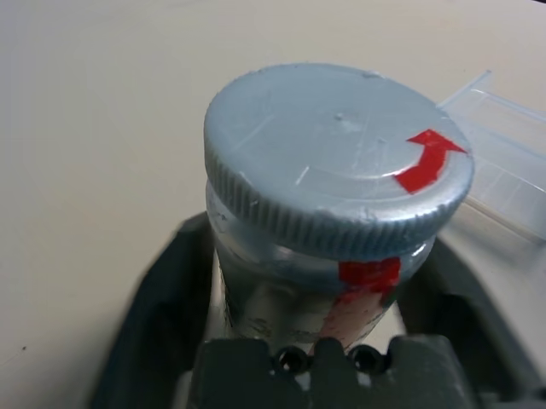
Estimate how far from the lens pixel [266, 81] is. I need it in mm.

80 millimetres

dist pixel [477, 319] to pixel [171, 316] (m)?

0.069 metres

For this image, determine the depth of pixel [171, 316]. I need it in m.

0.078 metres

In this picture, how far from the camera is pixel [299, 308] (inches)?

3.1 inches

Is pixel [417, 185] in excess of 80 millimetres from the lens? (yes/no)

No

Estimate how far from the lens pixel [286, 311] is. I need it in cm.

8.0 centimetres

